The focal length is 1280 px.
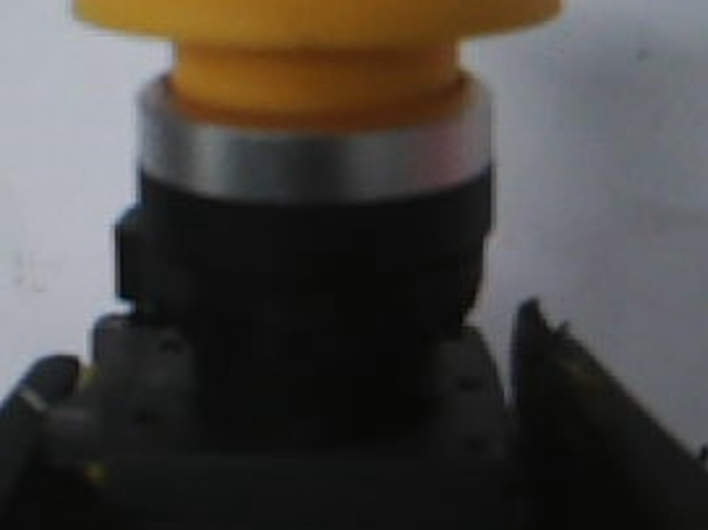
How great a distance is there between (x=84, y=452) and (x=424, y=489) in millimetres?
25

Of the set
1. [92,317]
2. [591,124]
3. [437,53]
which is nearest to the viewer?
[437,53]

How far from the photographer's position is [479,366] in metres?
0.109

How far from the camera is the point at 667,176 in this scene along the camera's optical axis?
0.194 meters

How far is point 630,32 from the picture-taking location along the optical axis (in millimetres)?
192

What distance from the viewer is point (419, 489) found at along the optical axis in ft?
0.322

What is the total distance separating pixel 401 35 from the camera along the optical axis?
0.088 meters

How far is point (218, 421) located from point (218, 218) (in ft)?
0.057

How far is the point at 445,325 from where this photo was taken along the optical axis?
0.102 m

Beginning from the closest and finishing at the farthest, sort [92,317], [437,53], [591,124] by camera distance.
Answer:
[437,53] < [591,124] < [92,317]

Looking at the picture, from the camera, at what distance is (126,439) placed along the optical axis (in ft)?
0.319

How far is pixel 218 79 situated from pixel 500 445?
0.033 metres

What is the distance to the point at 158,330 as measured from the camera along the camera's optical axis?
111 millimetres

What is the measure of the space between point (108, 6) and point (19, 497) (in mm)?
35

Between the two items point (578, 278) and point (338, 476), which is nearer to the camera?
point (338, 476)

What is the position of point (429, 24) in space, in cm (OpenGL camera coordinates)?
(0.5, 1.7, -8.8)

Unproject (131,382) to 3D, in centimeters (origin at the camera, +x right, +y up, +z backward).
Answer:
(-1.8, -0.9, -10.6)

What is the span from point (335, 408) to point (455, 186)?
1.9cm

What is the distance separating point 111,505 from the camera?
0.303 feet

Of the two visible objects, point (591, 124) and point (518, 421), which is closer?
point (518, 421)

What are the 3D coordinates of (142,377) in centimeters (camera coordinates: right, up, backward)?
(-1.7, -0.9, -10.7)

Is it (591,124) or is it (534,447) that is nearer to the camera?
(534,447)
